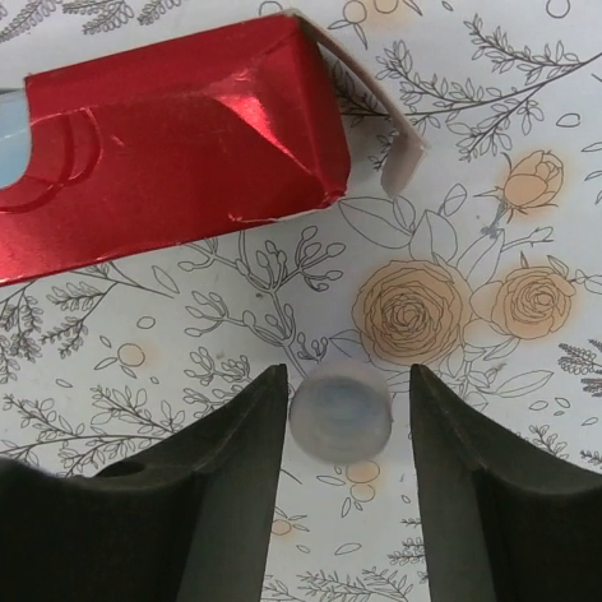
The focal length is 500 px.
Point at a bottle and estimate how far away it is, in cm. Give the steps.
Location: (342, 402)
Opposite edges: (337, 361), (343, 463)
Apparent size = √((343 − 337)² + (463 − 361)²) = 102 px
Physical size ≈ 3.7 cm
Depth = focal length × physical size ÷ apparent size = 500 × 3.7 ÷ 102 = 18.1 cm
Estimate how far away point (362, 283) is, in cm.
16.4
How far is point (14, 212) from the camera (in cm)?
10.5
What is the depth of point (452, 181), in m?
0.153
